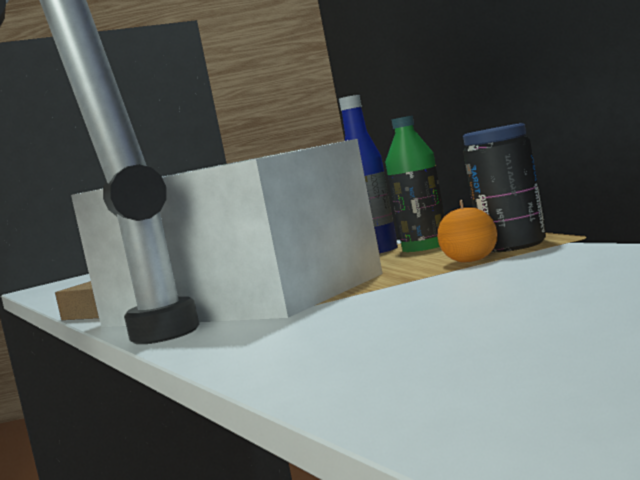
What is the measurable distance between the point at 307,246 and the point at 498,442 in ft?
1.68

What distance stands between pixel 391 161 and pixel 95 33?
459mm

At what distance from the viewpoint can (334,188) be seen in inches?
39.59

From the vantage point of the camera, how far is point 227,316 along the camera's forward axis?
3.156 feet

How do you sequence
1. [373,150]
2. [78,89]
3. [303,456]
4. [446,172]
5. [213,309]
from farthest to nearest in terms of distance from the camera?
[446,172], [373,150], [213,309], [78,89], [303,456]

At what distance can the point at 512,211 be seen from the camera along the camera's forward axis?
3.417 ft

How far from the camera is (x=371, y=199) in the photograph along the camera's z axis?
124.8cm

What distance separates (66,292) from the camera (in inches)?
47.08

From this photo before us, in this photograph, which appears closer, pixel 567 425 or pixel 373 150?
pixel 567 425

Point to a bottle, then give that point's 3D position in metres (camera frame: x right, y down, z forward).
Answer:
[414,188], at (0.130, -0.071, 1.190)

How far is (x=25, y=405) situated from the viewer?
5.706 feet

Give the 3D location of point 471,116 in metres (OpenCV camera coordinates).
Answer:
(0.292, -0.238, 1.664)

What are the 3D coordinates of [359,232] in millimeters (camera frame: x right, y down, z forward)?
(48, -9, 1040)

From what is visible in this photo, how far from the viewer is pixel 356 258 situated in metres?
1.03

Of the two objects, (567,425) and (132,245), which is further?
(132,245)

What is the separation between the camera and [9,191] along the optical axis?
5.649 feet

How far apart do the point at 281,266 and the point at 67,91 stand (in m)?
1.04

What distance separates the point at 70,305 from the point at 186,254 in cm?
30.2
